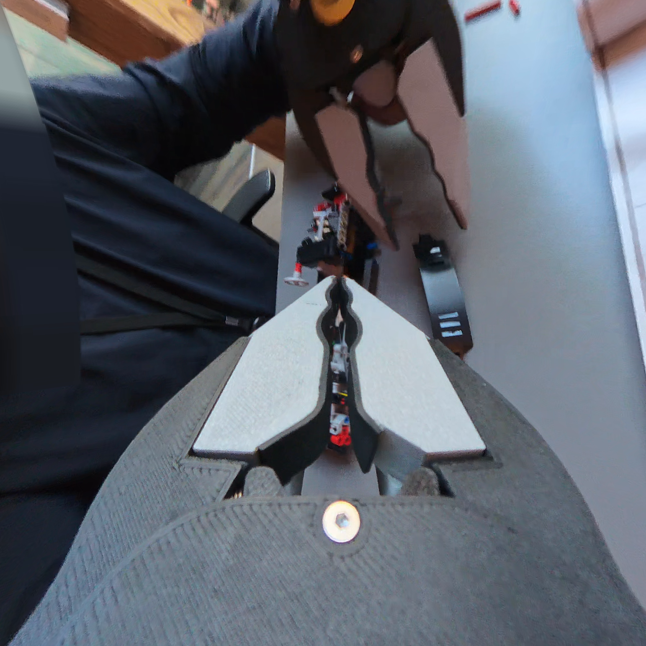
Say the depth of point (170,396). 34.4 cm
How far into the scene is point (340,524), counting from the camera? 5.4 cm
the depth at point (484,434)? 6.7 cm
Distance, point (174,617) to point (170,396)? 33.5 cm
